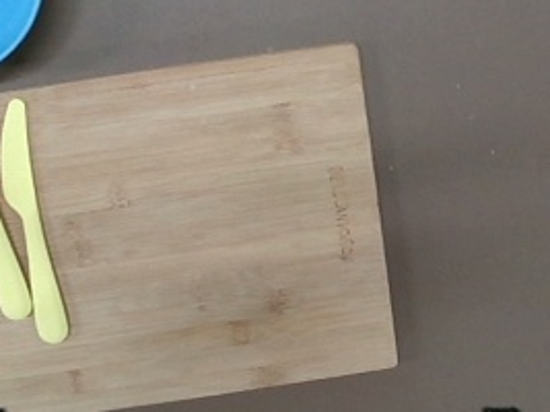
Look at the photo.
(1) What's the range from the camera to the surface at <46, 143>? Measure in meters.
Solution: 0.552 meters.
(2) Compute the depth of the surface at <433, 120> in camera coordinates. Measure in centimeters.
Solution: 56.5 centimeters.
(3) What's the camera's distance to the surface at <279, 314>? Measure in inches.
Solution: 23.0 inches.
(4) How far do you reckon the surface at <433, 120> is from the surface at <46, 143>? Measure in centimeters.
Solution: 27.1 centimeters.
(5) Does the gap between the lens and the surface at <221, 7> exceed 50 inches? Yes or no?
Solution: No.
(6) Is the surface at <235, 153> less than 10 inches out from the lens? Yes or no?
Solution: No.
